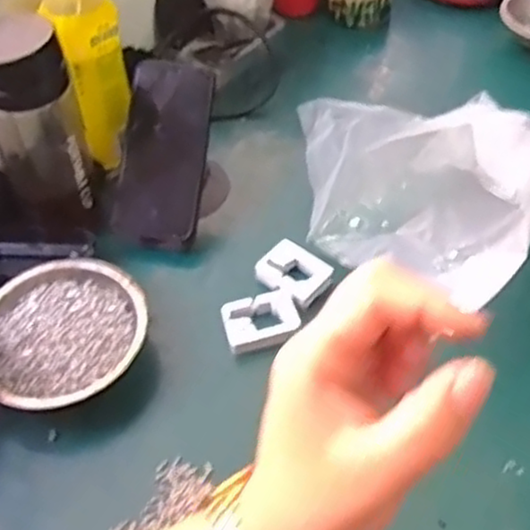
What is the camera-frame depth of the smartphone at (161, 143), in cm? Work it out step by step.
Edges: (176, 60), (147, 247)
True size across the view ≈ 17.5 cm
Size in pixels = √((176 - 147)² + (247 - 60)²) = 189 px
Focal length ≈ 710 px
Distance = focal length × true size / size in pixels = 710 × 17.5 / 189 = 65.7 cm
